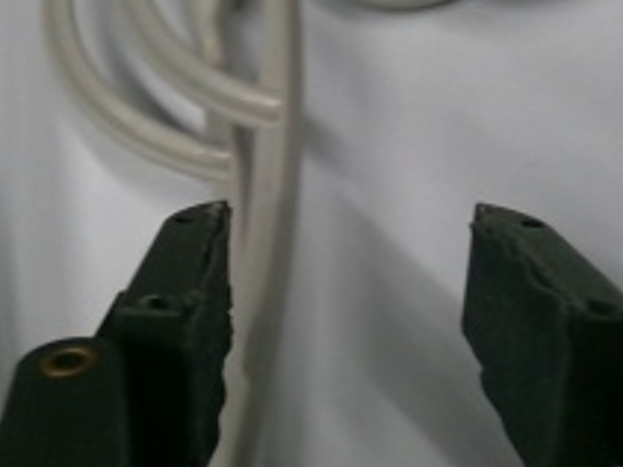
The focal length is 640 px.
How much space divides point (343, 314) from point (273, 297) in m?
0.016

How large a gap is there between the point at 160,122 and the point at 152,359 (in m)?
0.111

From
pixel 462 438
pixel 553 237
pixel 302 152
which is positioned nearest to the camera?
pixel 553 237

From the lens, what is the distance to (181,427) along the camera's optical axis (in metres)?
0.074

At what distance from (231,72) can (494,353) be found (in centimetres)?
10.4

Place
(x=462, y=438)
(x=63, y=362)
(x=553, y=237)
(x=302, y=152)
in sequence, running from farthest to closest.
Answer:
(x=302, y=152) → (x=462, y=438) → (x=553, y=237) → (x=63, y=362)

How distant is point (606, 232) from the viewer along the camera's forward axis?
13.6 centimetres

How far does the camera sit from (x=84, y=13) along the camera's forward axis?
0.190 meters

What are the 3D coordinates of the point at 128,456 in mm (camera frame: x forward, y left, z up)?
(57, 16, -20)

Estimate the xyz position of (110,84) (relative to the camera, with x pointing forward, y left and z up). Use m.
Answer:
(0.179, 0.057, 0.043)

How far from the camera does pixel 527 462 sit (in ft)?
0.275

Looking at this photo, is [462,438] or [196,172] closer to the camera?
[462,438]

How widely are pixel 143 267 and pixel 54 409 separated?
2.5 centimetres

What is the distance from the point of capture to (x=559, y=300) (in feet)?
0.247

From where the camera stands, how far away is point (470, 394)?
13.3 cm

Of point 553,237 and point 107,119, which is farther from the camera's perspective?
point 107,119

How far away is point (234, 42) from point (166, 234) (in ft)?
0.304

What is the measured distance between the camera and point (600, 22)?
151mm

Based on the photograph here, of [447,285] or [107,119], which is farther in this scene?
[107,119]

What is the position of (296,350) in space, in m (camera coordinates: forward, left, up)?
(0.145, 0.003, -0.026)

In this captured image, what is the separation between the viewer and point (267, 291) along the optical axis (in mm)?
144

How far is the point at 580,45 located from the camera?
150mm
